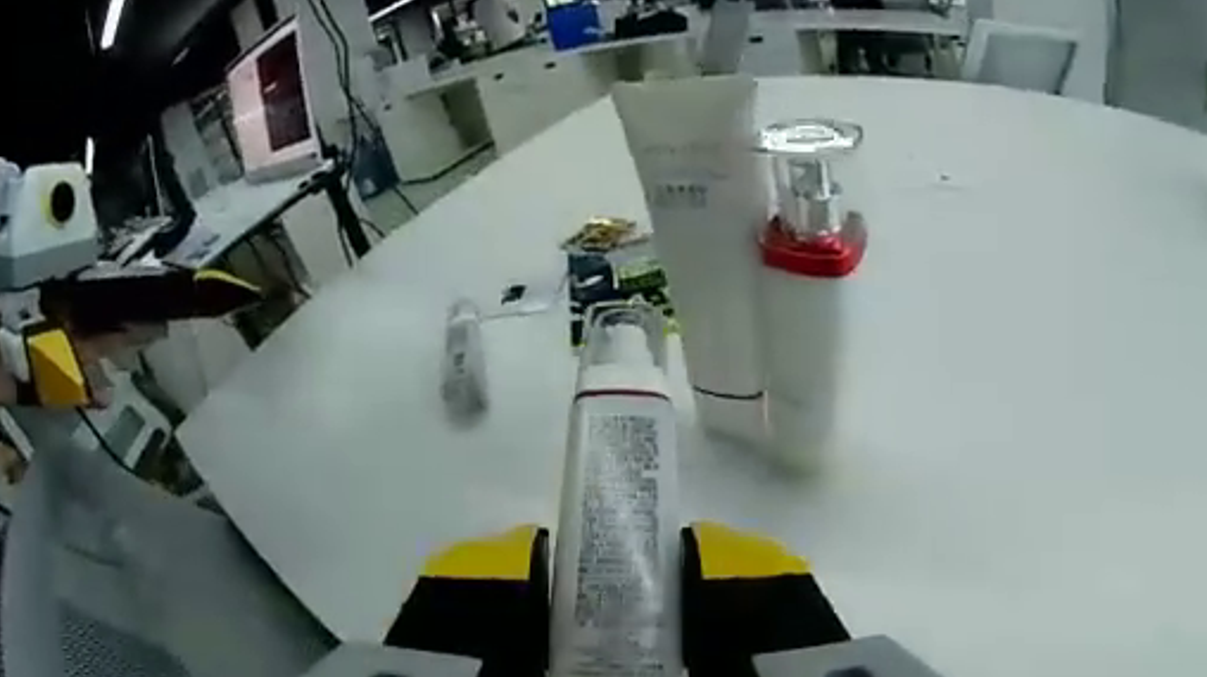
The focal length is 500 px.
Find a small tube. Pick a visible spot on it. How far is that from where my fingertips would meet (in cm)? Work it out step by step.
Where the fingertips would meet: pixel (659, 514), depth ~ 12.8 cm
Small tube: pixel (616, 587), depth ~ 9.0 cm
Ahead = object depth - fingertip depth = 9.0 - 12.8 = -3.8 cm
Right of the fingertips ~ -1.2 cm
Down from the fingertips ~ 0.1 cm
Straight-line distance = sqrt(ahead**2 + right**2 + down**2) = sqrt((-3.8)**2 + (-1.2)**2 + 0.1**2) = 4.0 cm
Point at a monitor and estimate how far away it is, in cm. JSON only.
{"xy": [274, 131], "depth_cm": 64.6}
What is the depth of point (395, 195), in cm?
353.9
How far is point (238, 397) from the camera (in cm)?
42.9
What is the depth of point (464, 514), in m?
0.267
